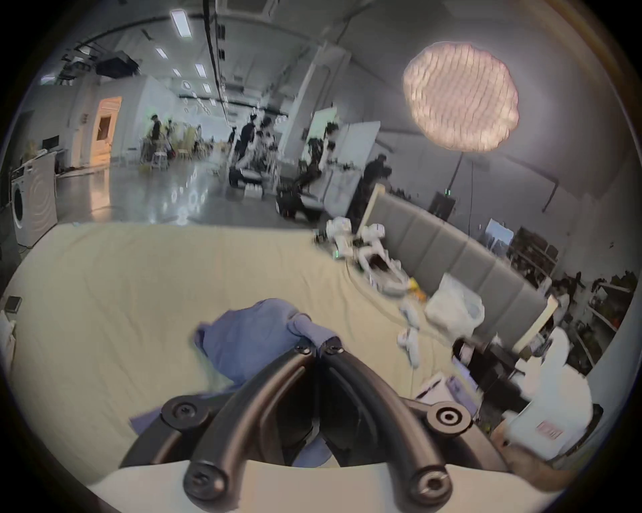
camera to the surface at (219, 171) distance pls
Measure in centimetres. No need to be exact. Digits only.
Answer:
414
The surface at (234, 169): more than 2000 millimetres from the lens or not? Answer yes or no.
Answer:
Yes
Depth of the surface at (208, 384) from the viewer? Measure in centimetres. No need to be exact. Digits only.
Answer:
26
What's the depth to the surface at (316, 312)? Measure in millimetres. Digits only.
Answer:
539
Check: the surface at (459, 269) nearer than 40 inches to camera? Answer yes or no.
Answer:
Yes
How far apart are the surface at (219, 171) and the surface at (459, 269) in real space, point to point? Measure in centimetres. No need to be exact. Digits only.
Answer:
526
